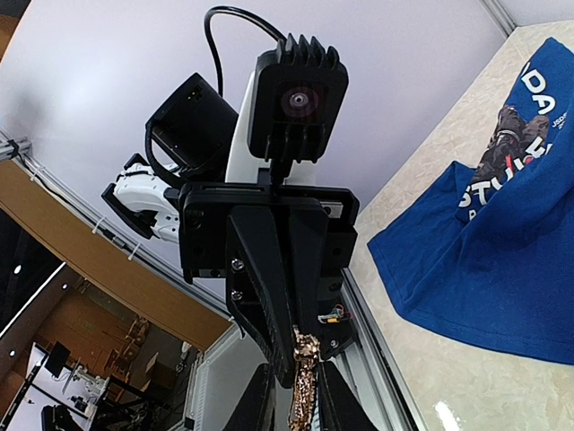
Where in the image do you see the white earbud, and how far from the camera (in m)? no white earbud visible
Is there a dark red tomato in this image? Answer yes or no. no
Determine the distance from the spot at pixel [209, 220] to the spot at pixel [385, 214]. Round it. 0.46 metres
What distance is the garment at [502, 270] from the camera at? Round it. 0.28 metres
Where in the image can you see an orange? no orange in this image
